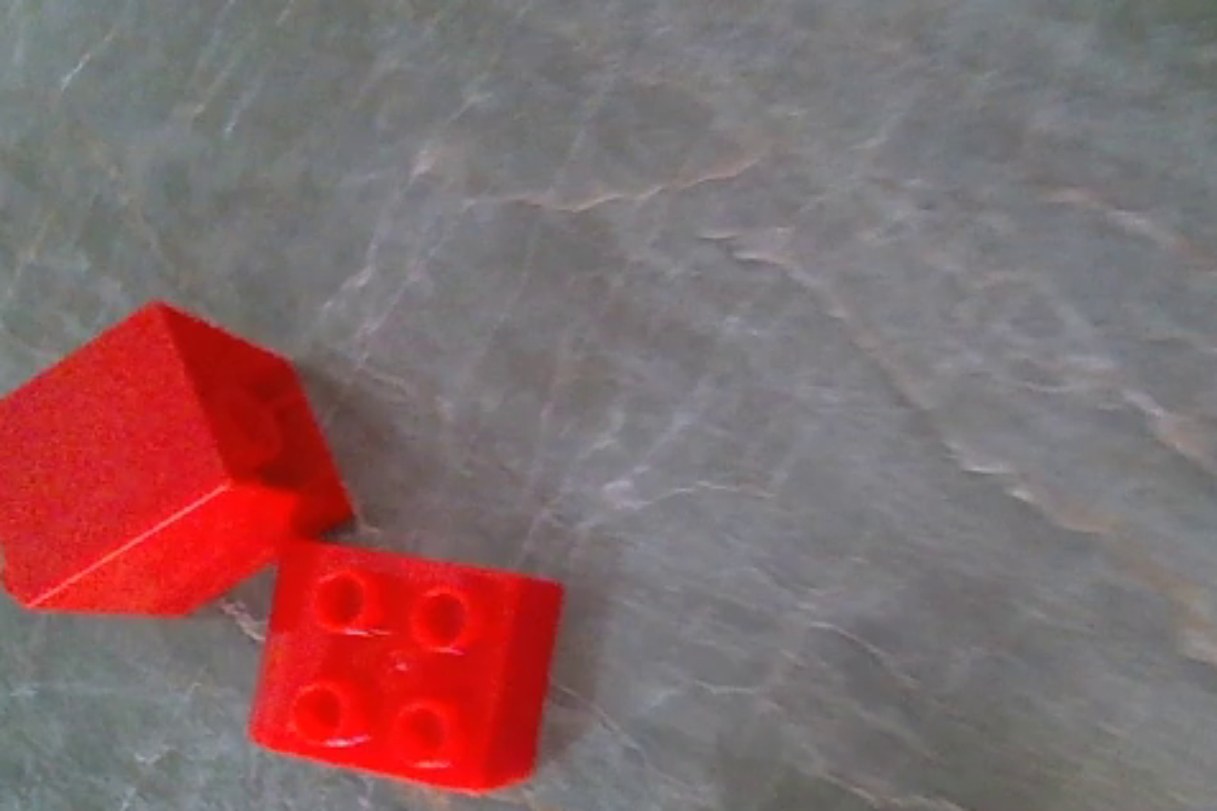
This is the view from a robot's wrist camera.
At a 3.1 inches opening, is the studs-up brick at (x=410, y=669) narrow enough for the gripper fingers? Answer in JSON. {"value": true}
Relative to the studs-up brick at (x=410, y=669), is the tipped brick at (x=141, y=464) on the left or the right in the image? Answer in JSON. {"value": "left"}
Regarding the picture, is the studs-up brick at (x=410, y=669) down or up from the tipped brick at (x=141, y=464)? Answer in JSON. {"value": "down"}
